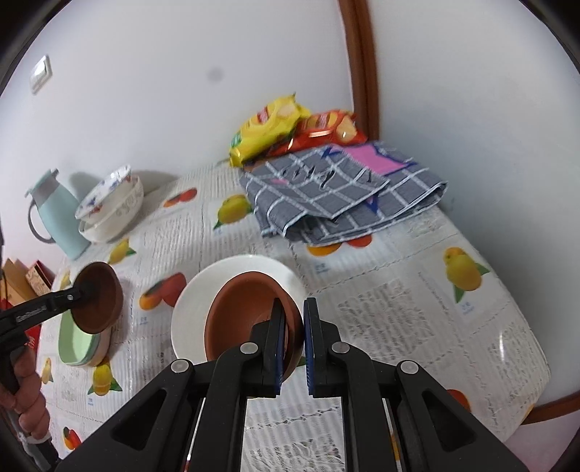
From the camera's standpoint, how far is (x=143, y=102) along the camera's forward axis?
0.345m

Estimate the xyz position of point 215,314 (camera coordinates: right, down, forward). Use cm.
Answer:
(-4.6, 3.9, 12.1)

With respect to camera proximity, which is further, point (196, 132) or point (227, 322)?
point (196, 132)

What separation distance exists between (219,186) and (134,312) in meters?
0.283

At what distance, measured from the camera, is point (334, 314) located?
213mm

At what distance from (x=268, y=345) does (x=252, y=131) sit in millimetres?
412

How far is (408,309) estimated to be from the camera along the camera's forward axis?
196 millimetres

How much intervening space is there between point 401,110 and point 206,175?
479 mm

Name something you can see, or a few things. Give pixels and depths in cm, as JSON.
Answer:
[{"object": "white plate", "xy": [189, 309], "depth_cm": 18.4}]

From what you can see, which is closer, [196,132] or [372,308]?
[372,308]

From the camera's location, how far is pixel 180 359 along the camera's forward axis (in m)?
0.067

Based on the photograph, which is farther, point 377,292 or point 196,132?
point 196,132

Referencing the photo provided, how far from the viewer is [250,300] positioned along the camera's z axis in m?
0.126

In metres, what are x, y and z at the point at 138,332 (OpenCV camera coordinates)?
(-0.206, 0.111, 0.226)

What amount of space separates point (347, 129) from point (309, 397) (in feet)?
1.339

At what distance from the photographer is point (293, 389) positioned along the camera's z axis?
171 mm

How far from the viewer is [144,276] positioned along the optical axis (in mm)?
288

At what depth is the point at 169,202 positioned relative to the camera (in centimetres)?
41.5
